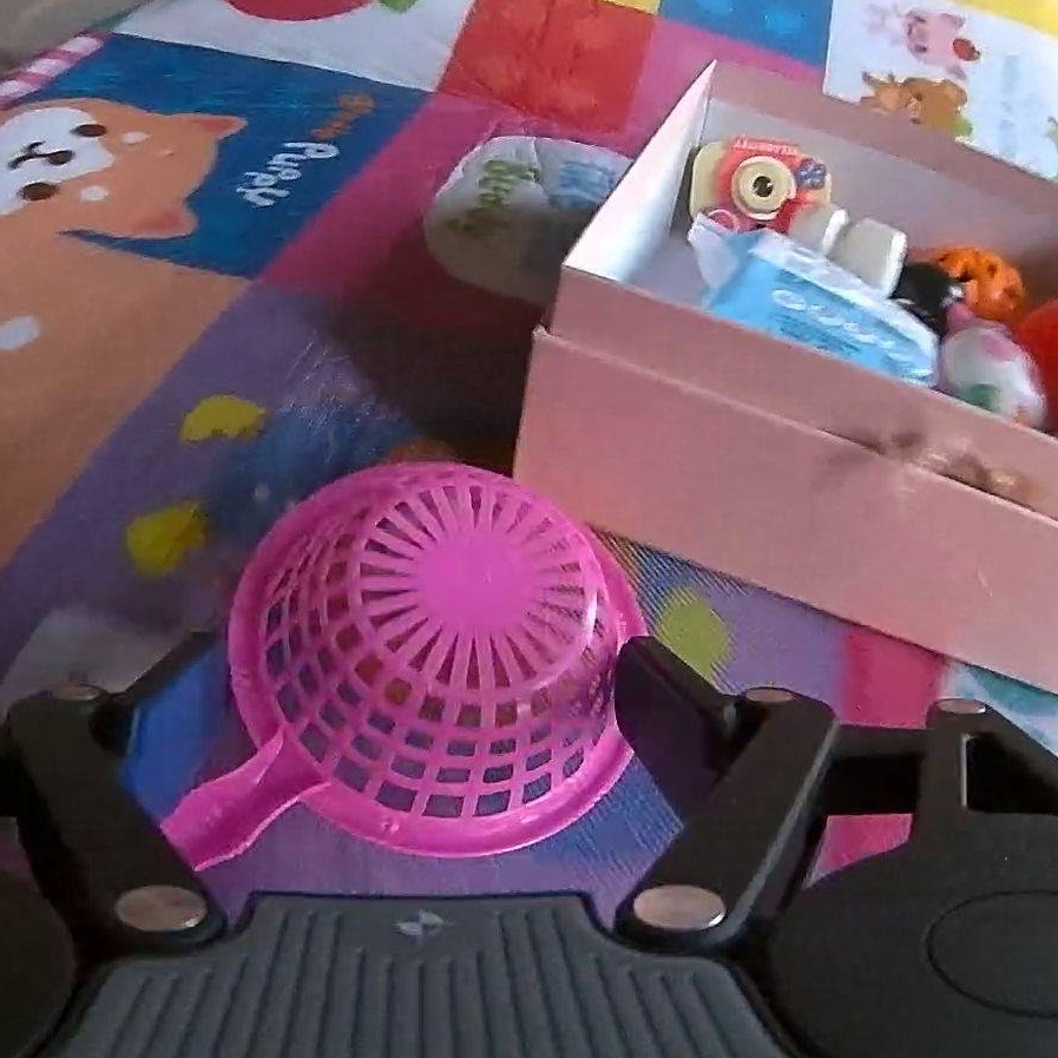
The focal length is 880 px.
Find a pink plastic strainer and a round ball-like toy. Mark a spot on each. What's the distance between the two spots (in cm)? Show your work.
Pink plastic strainer: pixel (431, 631), depth: about 11.7 cm
Round ball-like toy: pixel (987, 370), depth: about 21.5 cm
Offset in the image plane: about 16.9 cm
Depth offset = 21.5 - 11.7 = 9.8 cm
Distance = sqrt(offset in the image plane^2 + depth offset^2) = sqrt(16.9^2 + 9.8^2) = 19.5 cm
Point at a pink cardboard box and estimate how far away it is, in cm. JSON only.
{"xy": [692, 434], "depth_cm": 18.3}
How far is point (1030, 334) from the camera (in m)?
0.226
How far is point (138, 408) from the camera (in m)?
0.242
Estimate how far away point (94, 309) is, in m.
0.278
